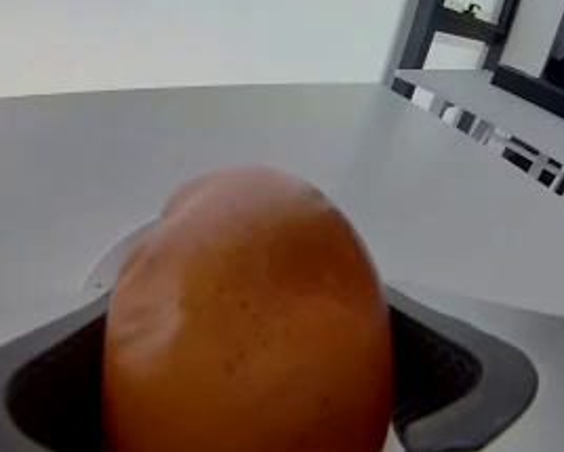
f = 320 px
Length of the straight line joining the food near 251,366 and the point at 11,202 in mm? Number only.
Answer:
257
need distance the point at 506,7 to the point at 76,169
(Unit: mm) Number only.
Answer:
2039
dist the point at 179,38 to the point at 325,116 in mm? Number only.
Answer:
463
